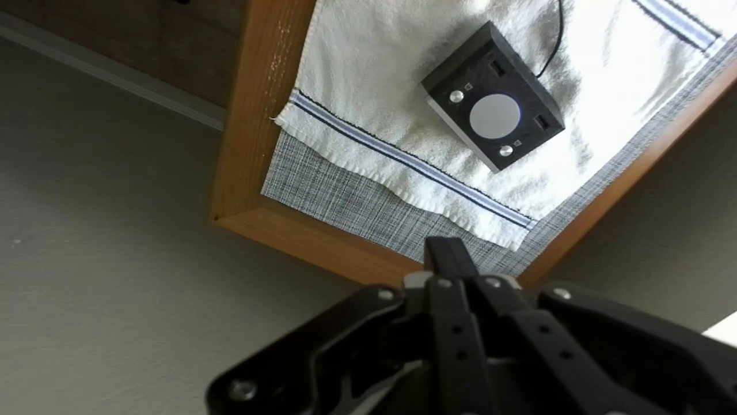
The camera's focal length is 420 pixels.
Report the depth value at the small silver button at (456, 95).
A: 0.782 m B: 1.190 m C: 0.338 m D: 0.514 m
C

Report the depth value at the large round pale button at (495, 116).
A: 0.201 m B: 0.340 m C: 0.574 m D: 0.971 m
B

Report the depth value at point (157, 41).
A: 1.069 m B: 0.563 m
A

